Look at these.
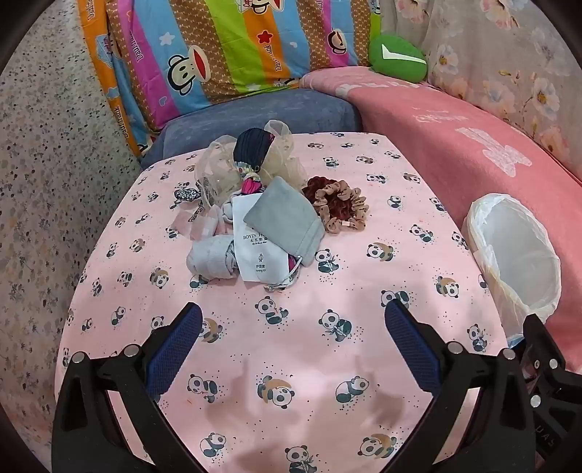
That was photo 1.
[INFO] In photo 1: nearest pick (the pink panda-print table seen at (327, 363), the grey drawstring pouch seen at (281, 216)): pink panda-print table
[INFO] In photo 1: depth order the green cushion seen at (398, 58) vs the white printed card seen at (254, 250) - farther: green cushion
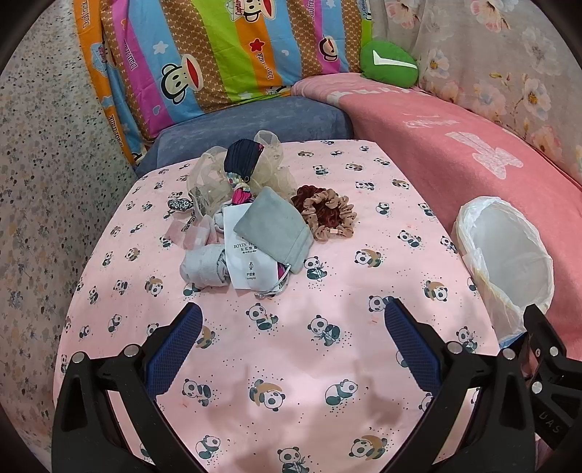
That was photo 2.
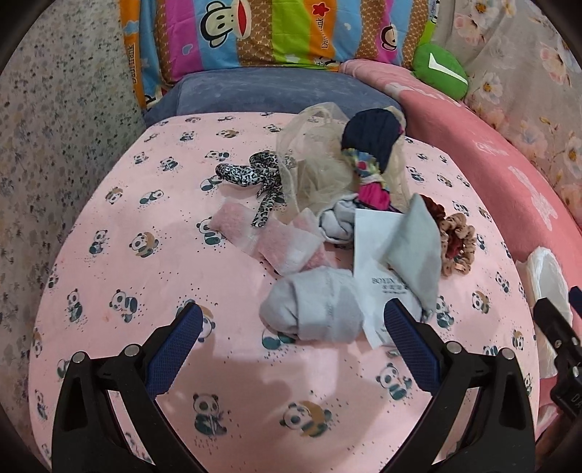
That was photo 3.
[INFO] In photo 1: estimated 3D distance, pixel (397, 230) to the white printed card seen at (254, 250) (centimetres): 19.5
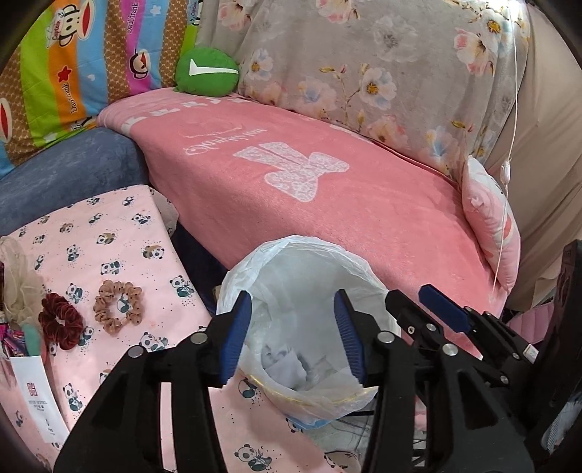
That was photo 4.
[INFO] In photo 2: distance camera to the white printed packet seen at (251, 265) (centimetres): 26.2
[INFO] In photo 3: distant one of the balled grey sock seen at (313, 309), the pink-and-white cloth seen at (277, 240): pink-and-white cloth
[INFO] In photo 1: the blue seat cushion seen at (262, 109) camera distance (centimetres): 74.5
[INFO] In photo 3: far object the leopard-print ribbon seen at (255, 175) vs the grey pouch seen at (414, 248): leopard-print ribbon
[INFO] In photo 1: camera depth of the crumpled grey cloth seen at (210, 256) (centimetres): 23.9
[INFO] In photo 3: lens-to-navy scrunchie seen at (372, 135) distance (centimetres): 17.8
